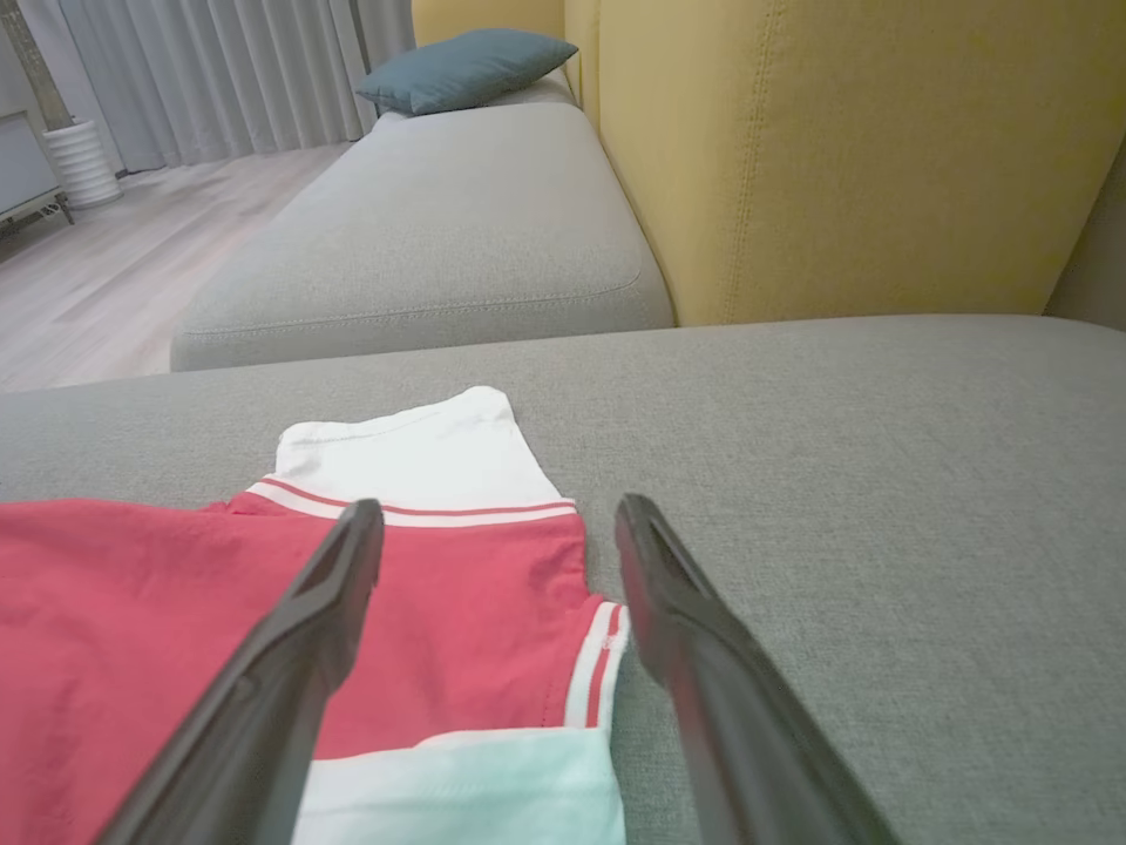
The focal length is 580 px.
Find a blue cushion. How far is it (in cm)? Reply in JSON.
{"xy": [467, 65], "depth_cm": 145.2}
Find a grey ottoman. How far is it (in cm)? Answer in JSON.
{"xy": [433, 245], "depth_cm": 64.8}
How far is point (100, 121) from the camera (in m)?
3.374
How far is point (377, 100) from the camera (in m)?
1.610
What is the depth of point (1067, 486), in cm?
24.8
